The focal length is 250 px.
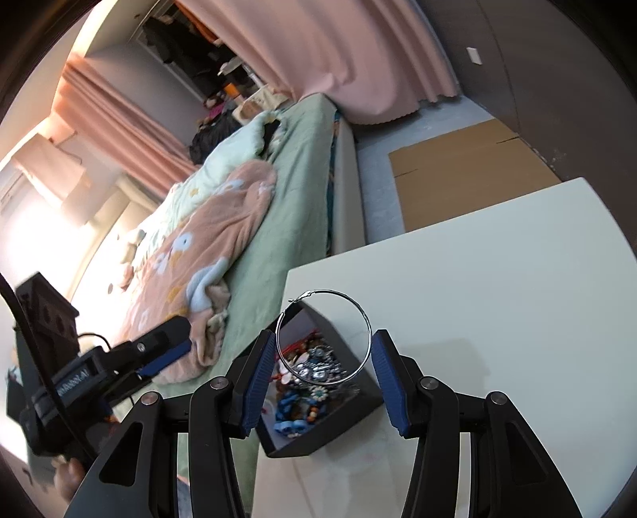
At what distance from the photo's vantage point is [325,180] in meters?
0.667

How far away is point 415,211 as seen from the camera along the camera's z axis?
88.4 centimetres

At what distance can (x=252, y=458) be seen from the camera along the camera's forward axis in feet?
0.754

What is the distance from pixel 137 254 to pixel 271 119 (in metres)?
1.068

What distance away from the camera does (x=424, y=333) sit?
0.682 feet

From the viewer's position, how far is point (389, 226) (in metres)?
0.921

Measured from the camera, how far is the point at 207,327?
0.375 meters

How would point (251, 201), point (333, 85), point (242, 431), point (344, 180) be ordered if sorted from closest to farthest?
point (242, 431) → point (251, 201) → point (344, 180) → point (333, 85)

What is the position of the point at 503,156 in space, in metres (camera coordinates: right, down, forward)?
(0.761, -0.497, 0.734)

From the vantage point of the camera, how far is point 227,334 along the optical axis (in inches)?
14.87

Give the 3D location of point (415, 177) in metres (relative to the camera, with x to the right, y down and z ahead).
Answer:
(0.416, -0.434, 0.977)

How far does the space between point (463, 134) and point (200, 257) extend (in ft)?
4.099

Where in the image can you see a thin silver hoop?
(360, 309)

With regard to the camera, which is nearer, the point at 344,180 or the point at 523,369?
the point at 523,369

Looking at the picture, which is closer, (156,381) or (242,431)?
(242,431)

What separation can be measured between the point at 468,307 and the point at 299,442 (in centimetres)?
18.7

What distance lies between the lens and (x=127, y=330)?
28.70 inches

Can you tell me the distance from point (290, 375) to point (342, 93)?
144.4 centimetres
